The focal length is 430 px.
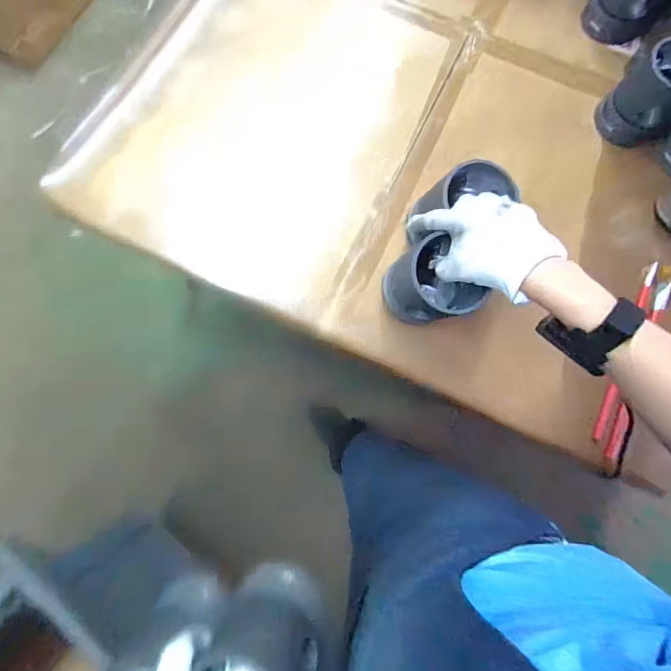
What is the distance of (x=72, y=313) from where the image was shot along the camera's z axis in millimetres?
1452

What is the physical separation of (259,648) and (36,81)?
2.19m

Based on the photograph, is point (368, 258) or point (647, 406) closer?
point (647, 406)

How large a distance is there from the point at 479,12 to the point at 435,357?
1.951 feet

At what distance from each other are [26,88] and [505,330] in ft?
6.95

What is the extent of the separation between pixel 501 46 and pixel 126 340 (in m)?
1.35

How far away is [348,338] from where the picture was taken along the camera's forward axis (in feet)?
1.90

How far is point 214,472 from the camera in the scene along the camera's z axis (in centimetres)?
152.3

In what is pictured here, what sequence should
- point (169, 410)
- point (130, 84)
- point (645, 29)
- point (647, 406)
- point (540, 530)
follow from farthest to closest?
point (169, 410) → point (645, 29) → point (130, 84) → point (540, 530) → point (647, 406)

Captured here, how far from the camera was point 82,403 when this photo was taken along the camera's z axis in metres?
1.54

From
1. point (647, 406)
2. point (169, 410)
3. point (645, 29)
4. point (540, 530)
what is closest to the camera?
point (647, 406)

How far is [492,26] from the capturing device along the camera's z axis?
0.69m

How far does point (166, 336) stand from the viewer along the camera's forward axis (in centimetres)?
145.4

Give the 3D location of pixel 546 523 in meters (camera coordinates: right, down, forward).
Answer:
(0.208, 0.186, 0.467)

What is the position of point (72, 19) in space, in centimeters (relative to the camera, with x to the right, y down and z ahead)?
(-116.2, -139.8, 167.6)

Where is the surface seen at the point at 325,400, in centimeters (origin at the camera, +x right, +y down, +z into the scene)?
(-4.2, 21.2, 145.2)

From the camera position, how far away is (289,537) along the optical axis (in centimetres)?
147.0

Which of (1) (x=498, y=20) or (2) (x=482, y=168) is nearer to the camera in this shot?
(2) (x=482, y=168)

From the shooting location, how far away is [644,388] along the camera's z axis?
1.247 ft

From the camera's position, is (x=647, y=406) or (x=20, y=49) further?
(x=20, y=49)

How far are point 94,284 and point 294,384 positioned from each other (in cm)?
76.4

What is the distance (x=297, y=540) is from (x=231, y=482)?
29.4 centimetres

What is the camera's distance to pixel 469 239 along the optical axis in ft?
1.43
